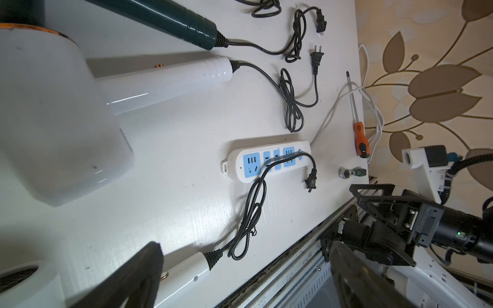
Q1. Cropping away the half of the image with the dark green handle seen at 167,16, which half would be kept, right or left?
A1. right

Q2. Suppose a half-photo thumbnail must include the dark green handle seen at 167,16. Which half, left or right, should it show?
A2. left

